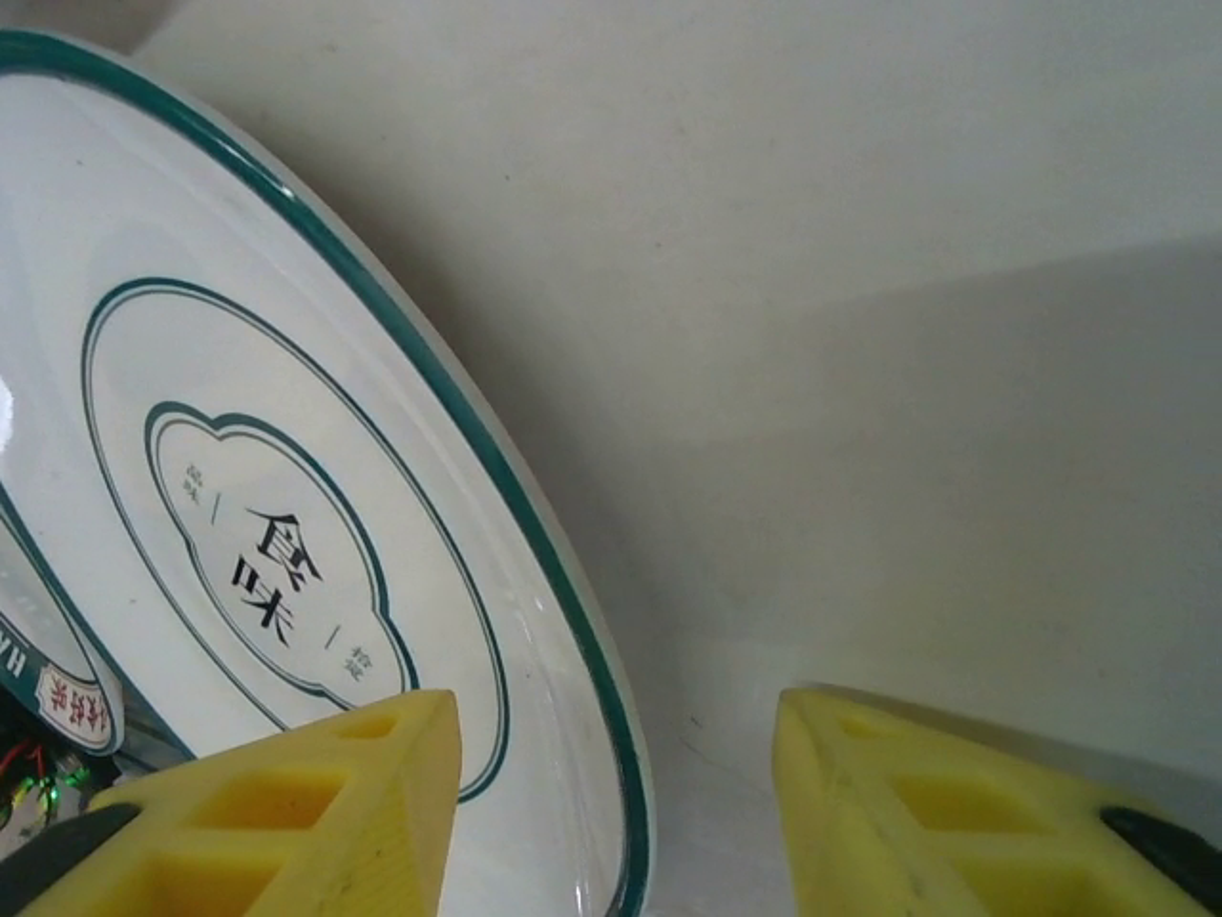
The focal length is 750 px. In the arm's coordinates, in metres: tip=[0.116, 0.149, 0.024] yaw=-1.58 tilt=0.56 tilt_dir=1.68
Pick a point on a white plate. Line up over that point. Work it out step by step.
White plate: at (266, 554)
Where the gripper would land: (618, 726)
Offset right in the image ≈ -0.084 m
Offset up in the image ≈ -0.012 m (measured in the arm's xy plane; from this camera angle, the point appears above the landing spot)
Image right, in the arm's axes = (cos(yaw), sin(yaw)) = (cos(-1.58), sin(-1.58)) = (-0.009, -1.000)
Image up, in the arm's axes = (-sin(yaw), cos(yaw)) = (1.000, -0.009)
Move = offset right × image right + offset up × image up = -0.084 × (-0.009, -1.000) + (-0.012) × (1.000, -0.009) = (-0.011, 0.084) m
Goal = tip + move = (0.116, 0.149) + (-0.011, 0.084) = (0.105, 0.233) m
Distance to move = √((-0.011)² + 0.084²) = 0.085 m
Lined up before the move (within 0.02 m)? 0.085 ≥ 0.02, so no
